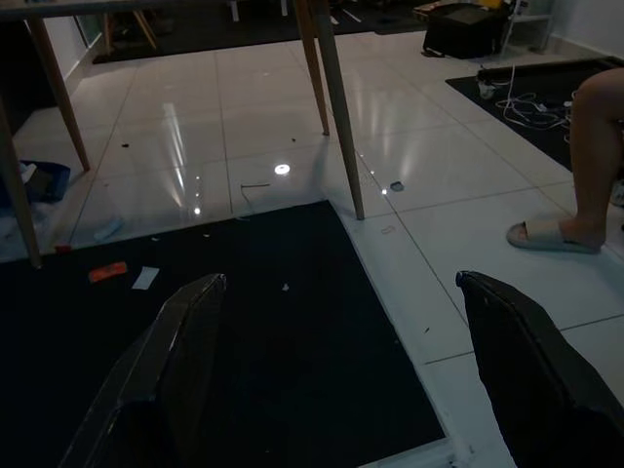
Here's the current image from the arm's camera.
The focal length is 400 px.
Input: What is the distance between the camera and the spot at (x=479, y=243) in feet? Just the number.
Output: 3.6
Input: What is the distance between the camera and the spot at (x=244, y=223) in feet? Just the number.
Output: 4.0
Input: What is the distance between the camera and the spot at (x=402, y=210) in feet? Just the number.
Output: 4.0
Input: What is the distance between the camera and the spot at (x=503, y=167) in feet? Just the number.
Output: 4.5
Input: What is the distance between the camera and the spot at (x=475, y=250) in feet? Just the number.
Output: 3.6
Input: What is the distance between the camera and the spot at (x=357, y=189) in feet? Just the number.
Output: 3.8
